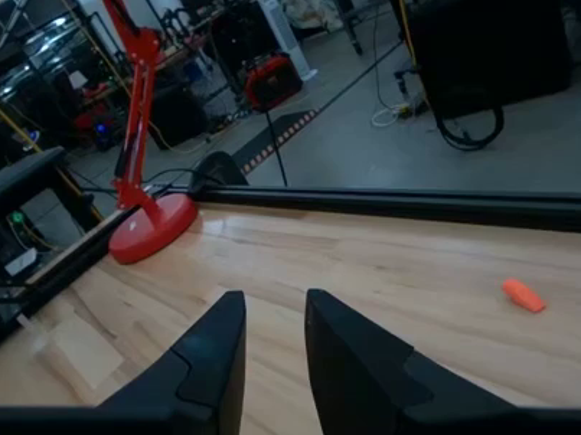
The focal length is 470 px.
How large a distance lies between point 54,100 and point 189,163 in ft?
7.081

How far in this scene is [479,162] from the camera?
2.025 meters

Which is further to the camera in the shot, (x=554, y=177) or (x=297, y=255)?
(x=554, y=177)

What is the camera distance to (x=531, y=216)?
1.159 feet

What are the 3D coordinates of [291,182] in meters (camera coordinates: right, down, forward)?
(-0.001, -0.204, 2.750)

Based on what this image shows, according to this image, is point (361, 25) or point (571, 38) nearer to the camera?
point (571, 38)

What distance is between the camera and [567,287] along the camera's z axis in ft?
0.990

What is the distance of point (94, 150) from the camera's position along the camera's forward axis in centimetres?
529.6

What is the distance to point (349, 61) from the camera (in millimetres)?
4317

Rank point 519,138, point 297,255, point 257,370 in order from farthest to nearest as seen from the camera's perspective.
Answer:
point 519,138 > point 297,255 > point 257,370

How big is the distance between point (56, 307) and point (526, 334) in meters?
0.600

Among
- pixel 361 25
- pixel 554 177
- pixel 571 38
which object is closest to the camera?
pixel 554 177

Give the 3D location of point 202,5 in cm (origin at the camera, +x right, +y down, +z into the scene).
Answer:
(-78.4, -187.7, 408.5)

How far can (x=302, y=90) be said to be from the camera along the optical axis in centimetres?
426.5

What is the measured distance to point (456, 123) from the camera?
2.349 metres

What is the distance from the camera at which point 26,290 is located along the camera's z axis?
2.284 ft

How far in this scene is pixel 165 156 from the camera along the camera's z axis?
14.420ft

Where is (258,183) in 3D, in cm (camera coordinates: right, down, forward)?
(-20.7, -21.1, 293.1)

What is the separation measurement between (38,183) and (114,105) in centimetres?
456.4

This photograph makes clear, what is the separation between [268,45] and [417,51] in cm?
243.0

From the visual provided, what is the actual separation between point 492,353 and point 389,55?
12.619 feet
